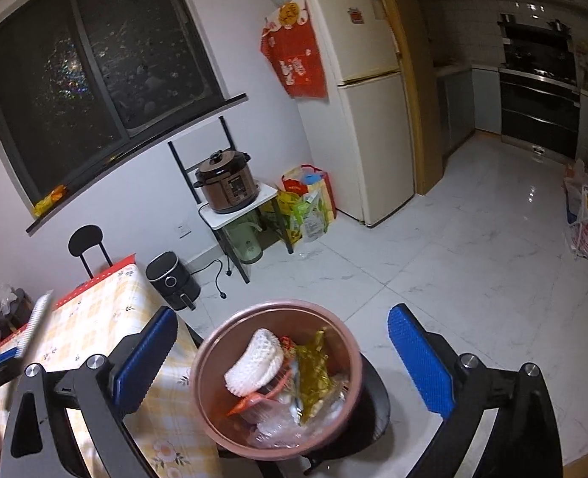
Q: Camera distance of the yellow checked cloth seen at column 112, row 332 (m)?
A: 0.396m
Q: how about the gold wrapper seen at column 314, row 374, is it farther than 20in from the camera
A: No
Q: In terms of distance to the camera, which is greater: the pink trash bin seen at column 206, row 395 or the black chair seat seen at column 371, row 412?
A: The black chair seat
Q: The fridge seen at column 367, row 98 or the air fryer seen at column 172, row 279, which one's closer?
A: The fridge
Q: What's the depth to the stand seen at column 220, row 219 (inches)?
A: 50.4in
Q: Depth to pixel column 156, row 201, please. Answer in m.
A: 1.387m
